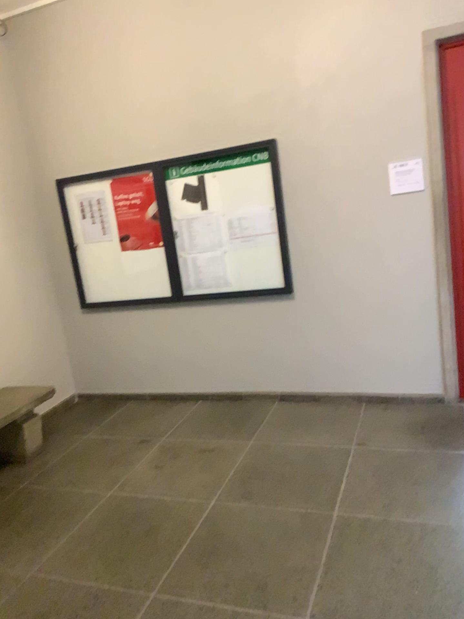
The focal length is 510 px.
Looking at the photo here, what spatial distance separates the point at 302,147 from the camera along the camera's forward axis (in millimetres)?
3621

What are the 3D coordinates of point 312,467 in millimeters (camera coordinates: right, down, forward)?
(480, 941, 3075)

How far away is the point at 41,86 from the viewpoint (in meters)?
4.23

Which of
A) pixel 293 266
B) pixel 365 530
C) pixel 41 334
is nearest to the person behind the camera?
pixel 365 530

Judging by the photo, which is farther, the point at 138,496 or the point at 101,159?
the point at 101,159

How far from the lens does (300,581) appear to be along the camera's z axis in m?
2.20

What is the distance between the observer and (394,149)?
3.42 metres

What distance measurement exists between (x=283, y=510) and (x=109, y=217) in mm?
2775

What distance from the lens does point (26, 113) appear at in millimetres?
4289

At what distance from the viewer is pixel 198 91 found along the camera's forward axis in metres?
3.79

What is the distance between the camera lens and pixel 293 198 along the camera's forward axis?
3.72 m

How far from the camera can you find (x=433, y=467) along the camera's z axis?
2.89m

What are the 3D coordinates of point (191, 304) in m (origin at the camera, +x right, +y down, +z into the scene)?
(-0.33, -0.04, 4.21)

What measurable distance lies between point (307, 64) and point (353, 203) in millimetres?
988

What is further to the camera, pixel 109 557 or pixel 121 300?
pixel 121 300

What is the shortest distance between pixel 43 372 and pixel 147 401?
958 mm

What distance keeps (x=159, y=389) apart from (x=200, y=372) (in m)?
0.44

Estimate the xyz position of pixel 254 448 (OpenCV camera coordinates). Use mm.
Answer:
(147, 912, 3393)

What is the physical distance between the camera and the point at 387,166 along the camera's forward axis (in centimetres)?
346

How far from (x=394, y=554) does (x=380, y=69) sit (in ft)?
9.37

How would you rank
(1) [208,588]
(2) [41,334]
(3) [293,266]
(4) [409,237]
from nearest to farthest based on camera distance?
(1) [208,588] < (4) [409,237] < (3) [293,266] < (2) [41,334]

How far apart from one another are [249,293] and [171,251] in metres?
0.72
